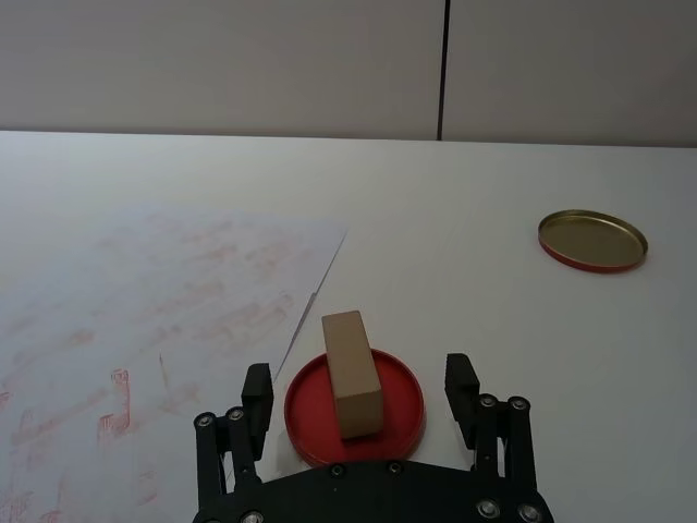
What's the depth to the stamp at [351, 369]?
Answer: 7.0 inches
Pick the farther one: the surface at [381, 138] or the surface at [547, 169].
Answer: The surface at [381, 138]
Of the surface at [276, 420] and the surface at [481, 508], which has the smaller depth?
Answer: The surface at [481, 508]
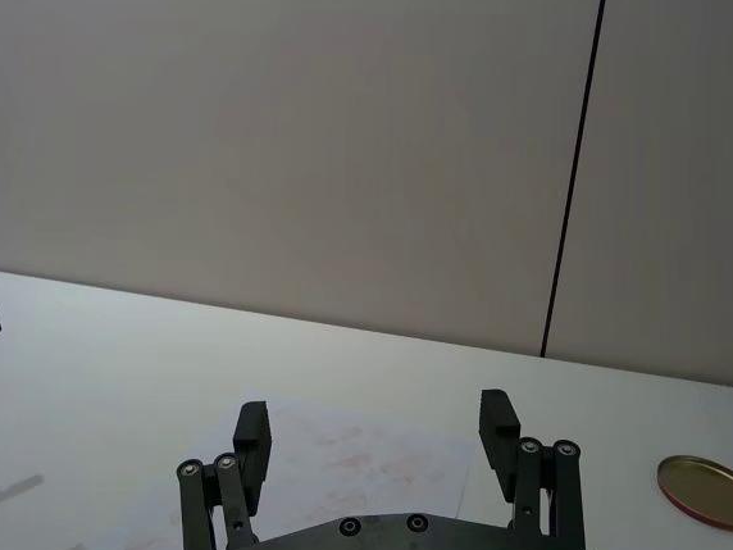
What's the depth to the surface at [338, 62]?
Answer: 18.9 inches
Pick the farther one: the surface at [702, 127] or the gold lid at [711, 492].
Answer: The surface at [702, 127]
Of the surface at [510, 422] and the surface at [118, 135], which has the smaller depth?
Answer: The surface at [510, 422]
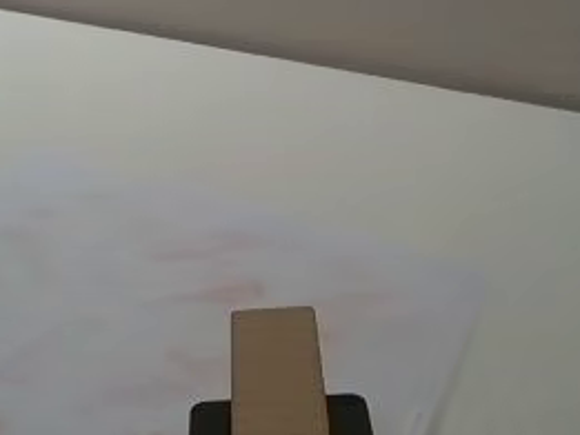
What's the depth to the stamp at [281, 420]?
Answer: 6.4 inches
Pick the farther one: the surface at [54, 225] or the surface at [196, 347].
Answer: The surface at [54, 225]
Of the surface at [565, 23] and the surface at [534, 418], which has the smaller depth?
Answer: The surface at [534, 418]
